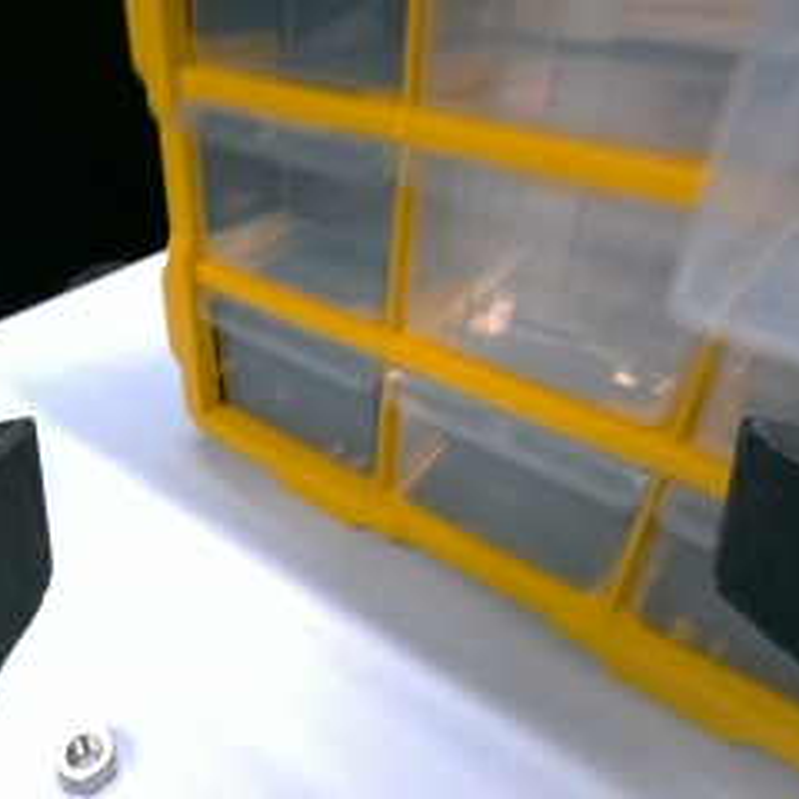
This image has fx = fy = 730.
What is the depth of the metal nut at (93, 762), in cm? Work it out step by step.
Real size ≈ 2.2 cm
Edge pixels: (58, 762), (114, 762)
Apparent size = 114 - 58 = 56 px
Depth = focal length * real size / apparent size = 730 * 2.2 / 56 = 28.7 cm
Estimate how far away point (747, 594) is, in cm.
8.9
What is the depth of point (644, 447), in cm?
25.7
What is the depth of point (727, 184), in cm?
12.6
